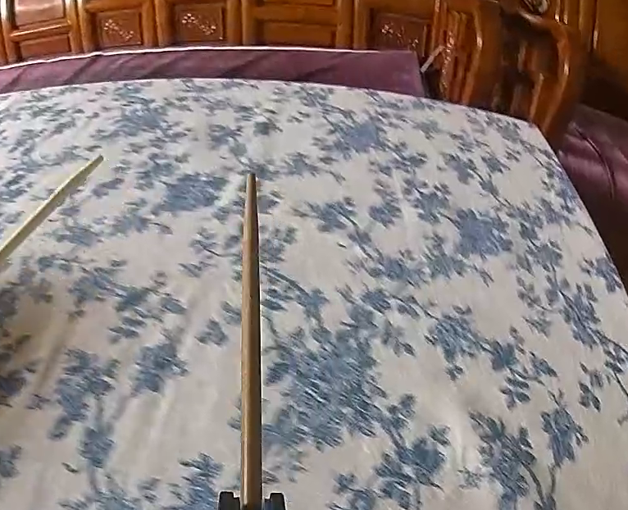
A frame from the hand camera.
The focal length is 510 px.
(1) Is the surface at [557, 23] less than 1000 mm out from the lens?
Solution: yes
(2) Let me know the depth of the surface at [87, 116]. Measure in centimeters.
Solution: 53.7 cm
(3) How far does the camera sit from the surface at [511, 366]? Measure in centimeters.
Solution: 28.2 cm
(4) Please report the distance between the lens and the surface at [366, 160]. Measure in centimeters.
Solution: 46.2 cm
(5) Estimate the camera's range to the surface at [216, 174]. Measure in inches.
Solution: 16.8 in
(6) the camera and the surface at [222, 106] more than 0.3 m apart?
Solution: yes
